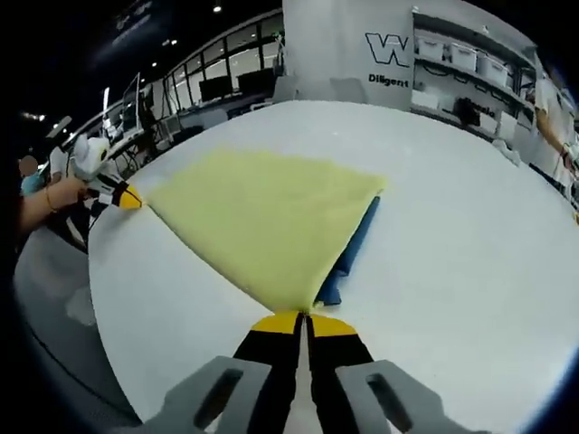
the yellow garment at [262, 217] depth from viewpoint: 202 millimeters
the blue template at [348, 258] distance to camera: 156 millimeters
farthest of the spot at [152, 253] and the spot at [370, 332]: the spot at [152, 253]
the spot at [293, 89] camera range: 1690 millimeters
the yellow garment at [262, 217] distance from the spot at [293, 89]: 2105 millimeters
